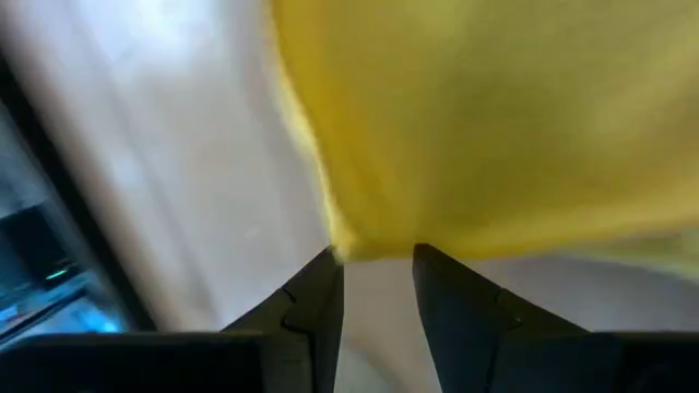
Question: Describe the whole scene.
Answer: A blurry close-up shows a yellow cloth with one corner near the open tips of a black gripper. The cloth covers much of the upper right, over a pale surface. At the left, beyond a dark edge, is a dim background with some bluish lights.

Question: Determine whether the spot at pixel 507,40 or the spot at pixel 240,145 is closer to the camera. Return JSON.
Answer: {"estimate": "spot at pixel 507,40"}

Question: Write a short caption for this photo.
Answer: Gripper over a yellow cloth

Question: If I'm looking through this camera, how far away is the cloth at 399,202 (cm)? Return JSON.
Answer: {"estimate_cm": 12.2}

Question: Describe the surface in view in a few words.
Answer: Pale, smooth, slightly shiny surface

